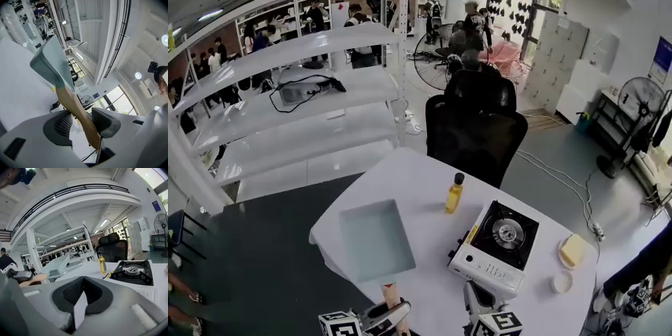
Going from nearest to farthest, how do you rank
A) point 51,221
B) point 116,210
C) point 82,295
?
1. point 82,295
2. point 51,221
3. point 116,210

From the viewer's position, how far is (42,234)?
248.8 centimetres

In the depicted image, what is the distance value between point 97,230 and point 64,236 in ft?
11.19

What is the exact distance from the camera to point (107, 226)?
4097mm

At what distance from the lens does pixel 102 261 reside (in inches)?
14.88

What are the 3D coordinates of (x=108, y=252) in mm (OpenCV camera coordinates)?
(376, 8, 718)

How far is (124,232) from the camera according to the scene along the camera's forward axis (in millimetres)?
3169

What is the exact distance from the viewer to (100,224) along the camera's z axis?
11.697 ft

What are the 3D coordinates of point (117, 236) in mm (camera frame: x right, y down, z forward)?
(477, -224, 599)

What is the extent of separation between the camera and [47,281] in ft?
4.95

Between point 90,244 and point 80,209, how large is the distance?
5.393 ft

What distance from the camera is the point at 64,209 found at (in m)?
1.18

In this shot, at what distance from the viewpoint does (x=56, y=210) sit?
1097mm

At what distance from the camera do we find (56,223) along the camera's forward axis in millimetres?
2083

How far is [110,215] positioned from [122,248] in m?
3.38

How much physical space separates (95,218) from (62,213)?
2.16 m

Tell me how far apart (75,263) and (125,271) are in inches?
94.77

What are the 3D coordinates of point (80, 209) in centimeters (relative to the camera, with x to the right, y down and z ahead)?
(-16.8, -175.0, 166.6)

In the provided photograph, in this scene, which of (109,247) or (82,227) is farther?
(82,227)

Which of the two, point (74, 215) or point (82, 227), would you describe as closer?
point (82, 227)

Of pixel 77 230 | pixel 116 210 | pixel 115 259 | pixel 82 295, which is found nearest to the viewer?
pixel 82 295

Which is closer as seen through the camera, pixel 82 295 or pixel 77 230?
pixel 82 295

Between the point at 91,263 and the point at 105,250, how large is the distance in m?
0.30
